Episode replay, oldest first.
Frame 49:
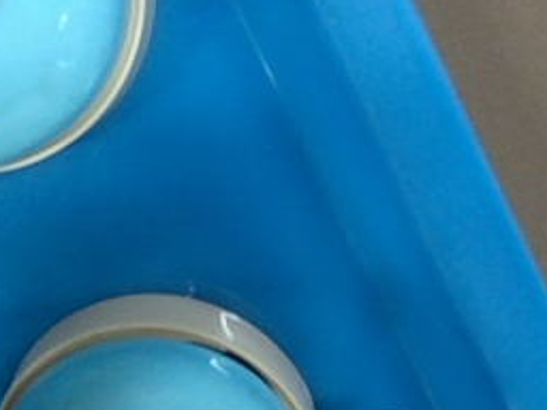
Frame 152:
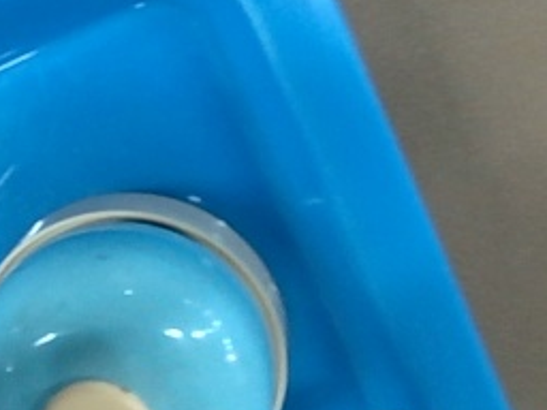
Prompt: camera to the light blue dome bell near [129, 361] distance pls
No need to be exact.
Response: 6in

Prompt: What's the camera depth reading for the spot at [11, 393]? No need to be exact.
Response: 6in

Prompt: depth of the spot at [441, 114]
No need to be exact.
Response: 7in

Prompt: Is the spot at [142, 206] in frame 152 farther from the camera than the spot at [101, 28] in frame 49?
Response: yes

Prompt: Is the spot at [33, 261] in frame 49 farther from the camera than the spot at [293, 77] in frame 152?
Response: yes

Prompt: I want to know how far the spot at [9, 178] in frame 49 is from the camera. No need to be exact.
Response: 6in

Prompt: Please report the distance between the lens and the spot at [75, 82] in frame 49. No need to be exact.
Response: 5in

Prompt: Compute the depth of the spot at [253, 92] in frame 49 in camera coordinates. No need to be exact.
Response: 6in

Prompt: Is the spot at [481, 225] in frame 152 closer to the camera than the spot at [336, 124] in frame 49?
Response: no

